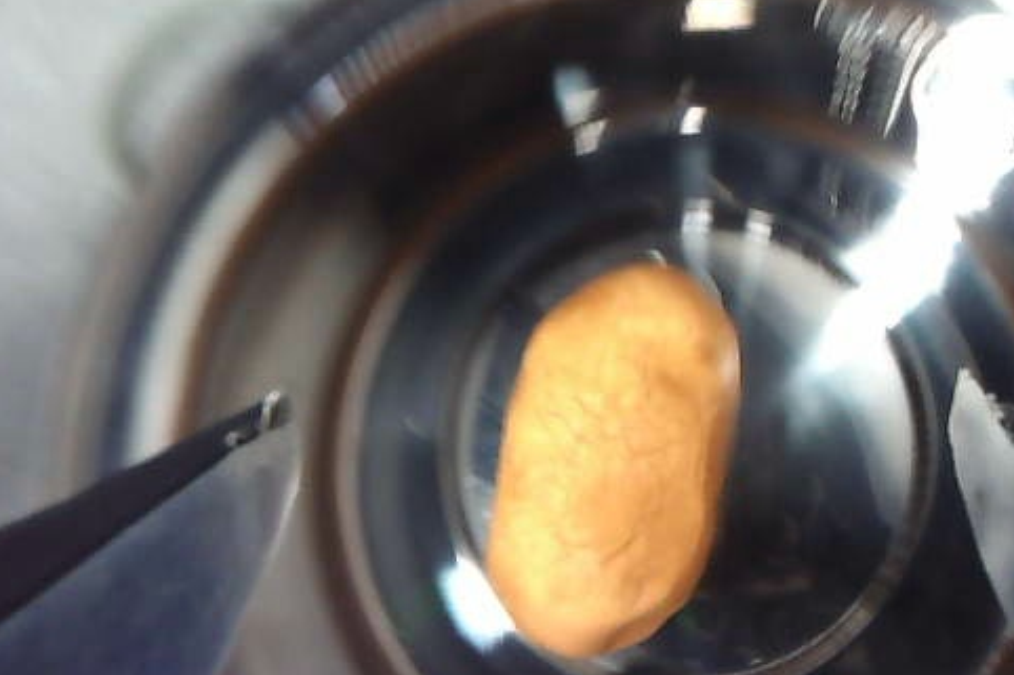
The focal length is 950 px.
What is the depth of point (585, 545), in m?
0.195
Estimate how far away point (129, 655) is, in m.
0.092
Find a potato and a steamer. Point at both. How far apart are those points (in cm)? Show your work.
Potato: pixel (617, 459), depth: about 19.8 cm
Steamer: pixel (827, 474), depth: about 26.8 cm
Offset in the image plane: about 6.2 cm
Depth offset = 26.8 - 19.8 = 7.0 cm
Straight-line distance = sqrt(offset in the image plane^2 + depth offset^2) = sqrt(6.2^2 + 7.0^2) = 9.4 cm
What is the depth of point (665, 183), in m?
0.275
